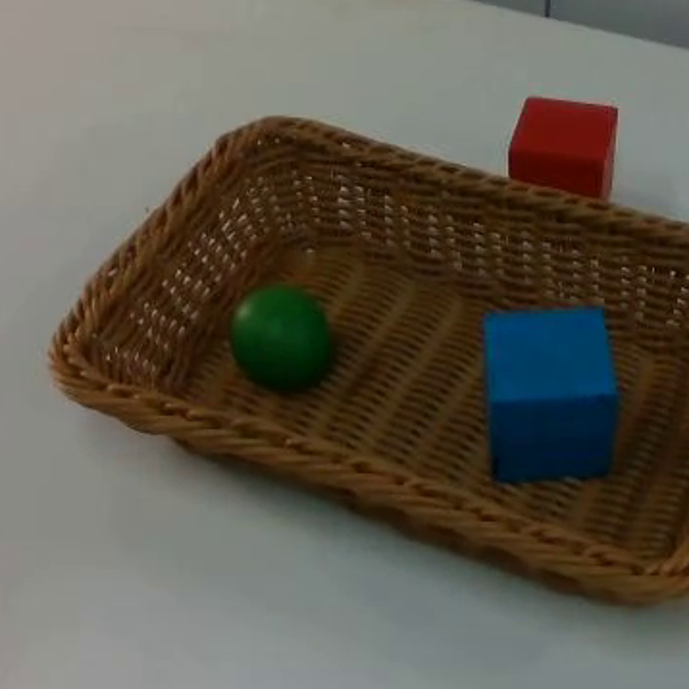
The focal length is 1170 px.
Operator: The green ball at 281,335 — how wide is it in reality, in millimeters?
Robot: About 44 mm
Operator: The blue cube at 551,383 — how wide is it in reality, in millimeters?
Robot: About 50 mm
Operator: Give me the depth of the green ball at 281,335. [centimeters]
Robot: About 51.5 cm
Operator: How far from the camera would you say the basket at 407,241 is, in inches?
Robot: About 22.8 in
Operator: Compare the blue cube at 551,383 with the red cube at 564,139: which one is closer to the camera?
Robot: The blue cube
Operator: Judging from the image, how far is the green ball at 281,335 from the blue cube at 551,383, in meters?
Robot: About 0.131 m
